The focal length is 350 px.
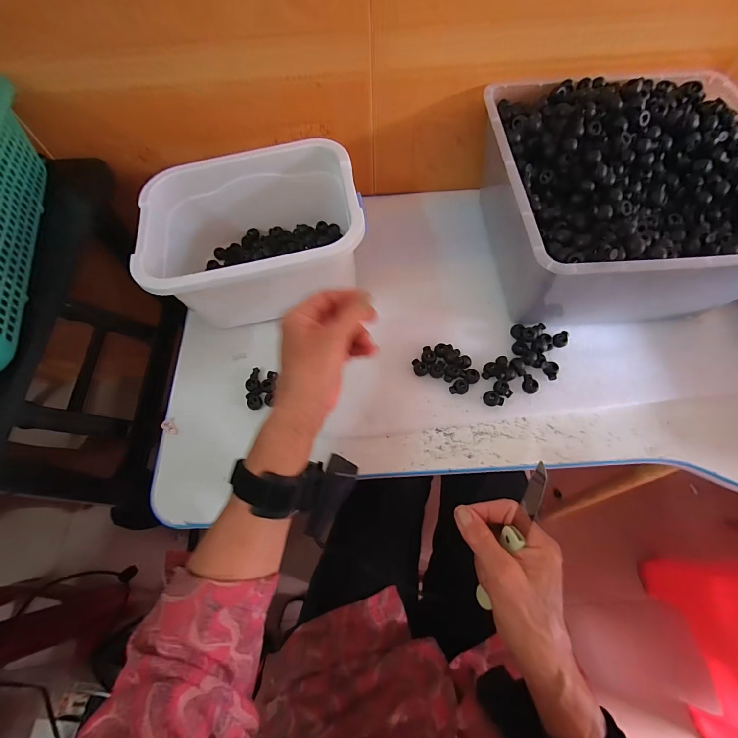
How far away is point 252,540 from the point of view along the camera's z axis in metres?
0.29

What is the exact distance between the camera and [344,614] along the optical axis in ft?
1.33

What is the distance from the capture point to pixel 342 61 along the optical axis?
42.4 centimetres

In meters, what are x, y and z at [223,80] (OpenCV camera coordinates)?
(-0.183, -0.364, 0.444)

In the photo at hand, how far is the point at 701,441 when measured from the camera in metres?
0.40

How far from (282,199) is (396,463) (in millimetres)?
384

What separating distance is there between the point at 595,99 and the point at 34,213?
649mm

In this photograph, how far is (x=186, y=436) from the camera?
424 millimetres

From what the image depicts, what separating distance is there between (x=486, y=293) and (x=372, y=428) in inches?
9.77

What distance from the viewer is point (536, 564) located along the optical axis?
280 mm

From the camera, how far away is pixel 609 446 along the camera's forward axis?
1.302 ft

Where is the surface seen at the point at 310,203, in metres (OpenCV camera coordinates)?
(-0.082, -0.231, 0.490)

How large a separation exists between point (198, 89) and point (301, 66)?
0.460ft

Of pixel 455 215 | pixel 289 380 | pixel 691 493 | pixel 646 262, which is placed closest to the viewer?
pixel 289 380

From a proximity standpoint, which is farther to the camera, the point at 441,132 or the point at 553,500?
the point at 553,500

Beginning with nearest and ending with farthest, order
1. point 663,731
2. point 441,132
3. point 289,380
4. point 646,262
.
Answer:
point 289,380 → point 646,262 → point 441,132 → point 663,731

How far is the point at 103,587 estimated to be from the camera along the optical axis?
2.875 ft

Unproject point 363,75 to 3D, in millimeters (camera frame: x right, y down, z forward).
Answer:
(-6, -360, 431)

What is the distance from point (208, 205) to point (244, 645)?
1.630 ft

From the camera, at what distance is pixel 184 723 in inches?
8.76

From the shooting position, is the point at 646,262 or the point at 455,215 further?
the point at 455,215

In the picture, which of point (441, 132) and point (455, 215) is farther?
point (455, 215)

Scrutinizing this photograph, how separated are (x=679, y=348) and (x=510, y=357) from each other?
210 millimetres
